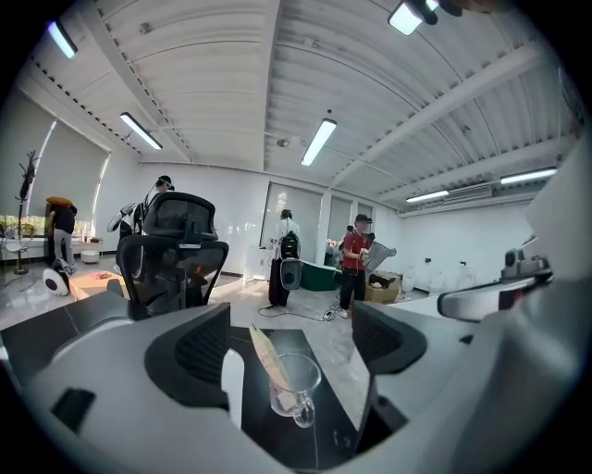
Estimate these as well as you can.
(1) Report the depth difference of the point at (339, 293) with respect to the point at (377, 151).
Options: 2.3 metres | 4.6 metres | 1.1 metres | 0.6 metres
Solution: 1.1 metres
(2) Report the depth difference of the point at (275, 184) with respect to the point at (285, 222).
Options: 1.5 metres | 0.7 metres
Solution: 1.5 metres
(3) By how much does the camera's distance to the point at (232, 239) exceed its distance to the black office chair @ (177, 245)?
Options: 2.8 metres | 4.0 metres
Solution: 2.8 metres
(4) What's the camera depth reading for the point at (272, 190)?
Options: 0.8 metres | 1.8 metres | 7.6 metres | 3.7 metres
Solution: 3.7 metres
